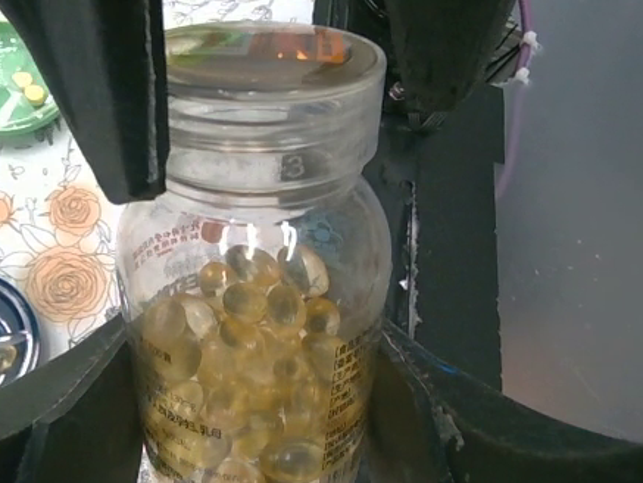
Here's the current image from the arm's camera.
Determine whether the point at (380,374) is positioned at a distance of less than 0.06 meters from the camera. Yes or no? no
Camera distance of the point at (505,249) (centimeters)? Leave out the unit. 36.8
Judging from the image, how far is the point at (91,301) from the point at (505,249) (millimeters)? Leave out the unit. 245
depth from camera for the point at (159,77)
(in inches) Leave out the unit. 2.8
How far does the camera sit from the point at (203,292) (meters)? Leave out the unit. 0.089
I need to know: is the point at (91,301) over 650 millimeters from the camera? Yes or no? no
